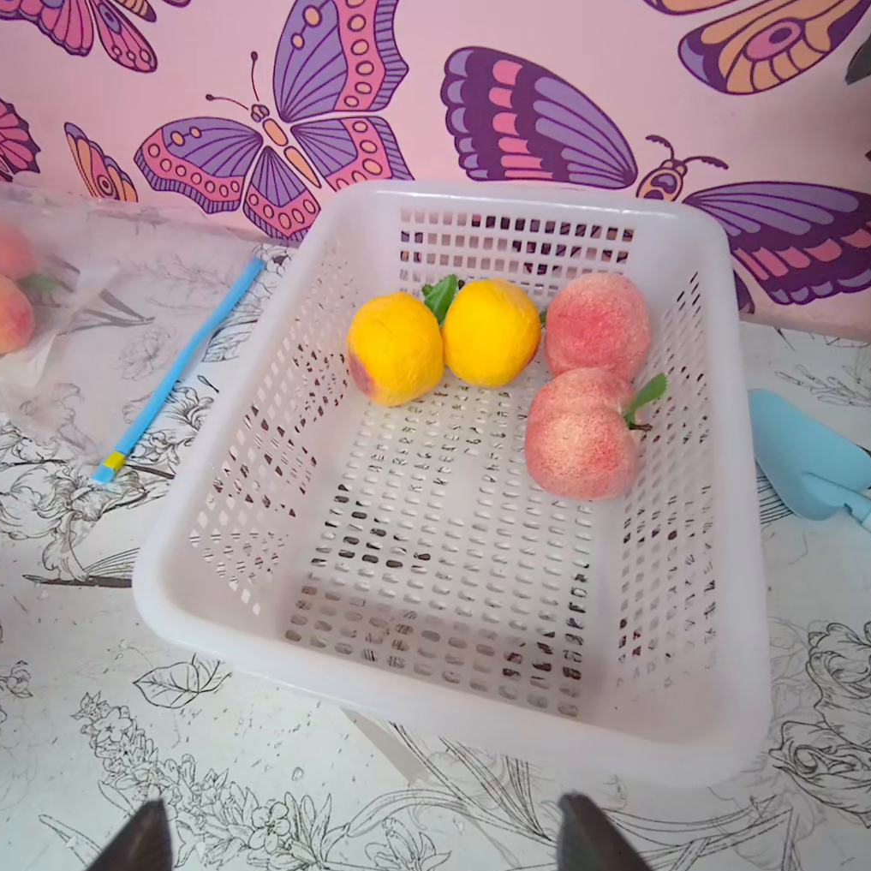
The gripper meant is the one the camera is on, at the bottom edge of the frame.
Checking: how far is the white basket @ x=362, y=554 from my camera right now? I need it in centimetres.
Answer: 37.5
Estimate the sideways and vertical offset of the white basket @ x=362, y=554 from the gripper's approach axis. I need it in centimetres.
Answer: 0.3 to the left / 10.6 down
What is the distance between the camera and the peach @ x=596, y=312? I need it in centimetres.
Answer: 37.4
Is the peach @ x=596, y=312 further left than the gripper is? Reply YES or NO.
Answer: NO.
